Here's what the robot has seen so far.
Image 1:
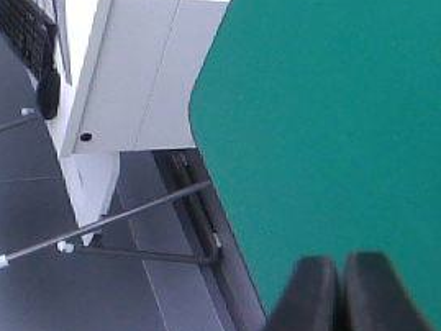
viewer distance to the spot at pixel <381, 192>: 0.5m.
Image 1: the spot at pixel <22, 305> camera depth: 2.5m.
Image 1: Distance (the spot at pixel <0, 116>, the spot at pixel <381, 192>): 2.4m.
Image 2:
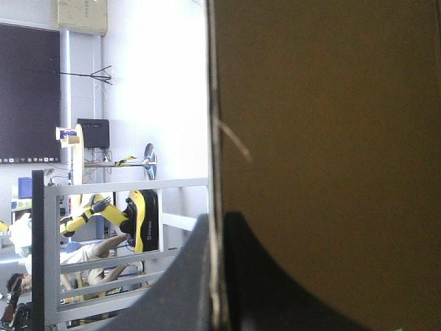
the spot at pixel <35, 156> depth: 4.1m.
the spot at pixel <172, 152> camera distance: 2.6m.
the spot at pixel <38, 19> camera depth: 4.2m.
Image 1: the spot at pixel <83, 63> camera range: 1.8m.
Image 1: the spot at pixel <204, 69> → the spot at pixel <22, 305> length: 2.0m.
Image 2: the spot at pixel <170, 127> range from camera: 2.7m.
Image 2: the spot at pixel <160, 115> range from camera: 2.9m.
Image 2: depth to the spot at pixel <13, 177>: 4.0m.
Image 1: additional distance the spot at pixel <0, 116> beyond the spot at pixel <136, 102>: 0.9m.
